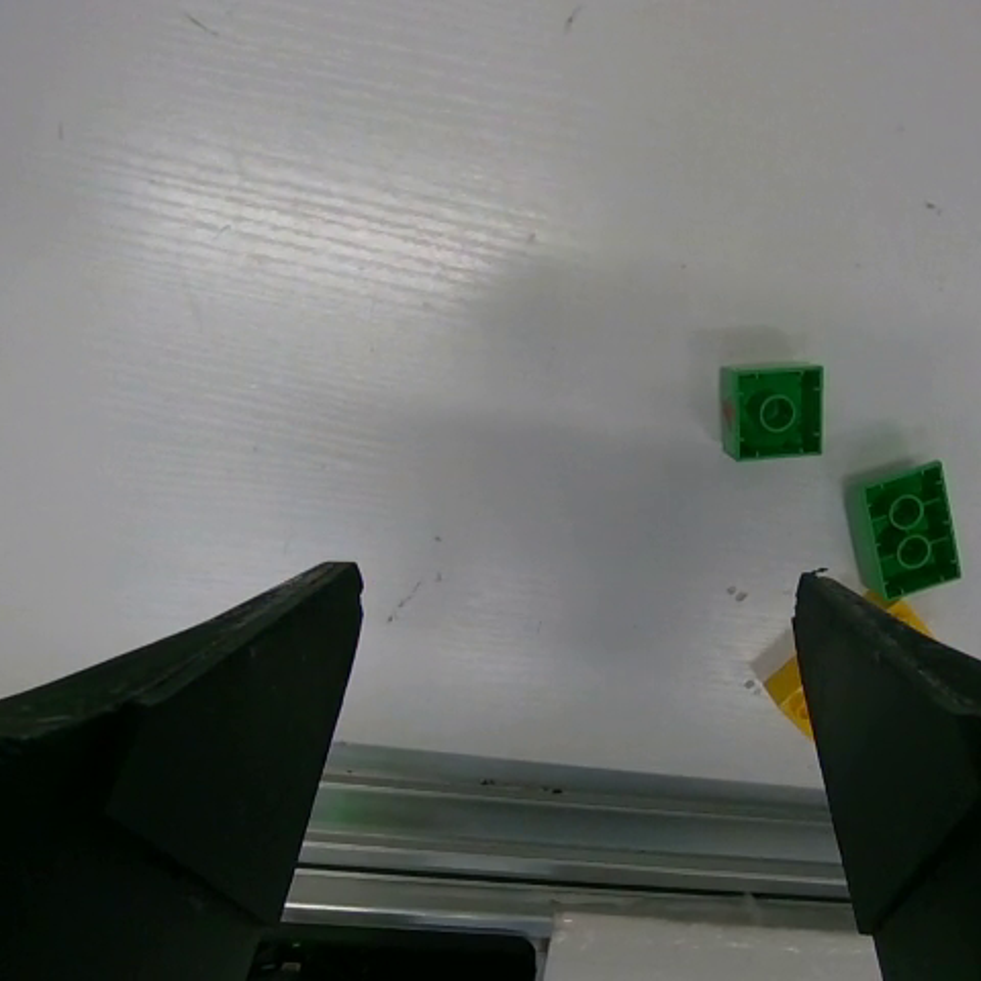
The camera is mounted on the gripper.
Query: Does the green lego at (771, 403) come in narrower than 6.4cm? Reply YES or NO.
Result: YES.
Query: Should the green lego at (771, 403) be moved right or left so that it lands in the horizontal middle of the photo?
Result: Left.
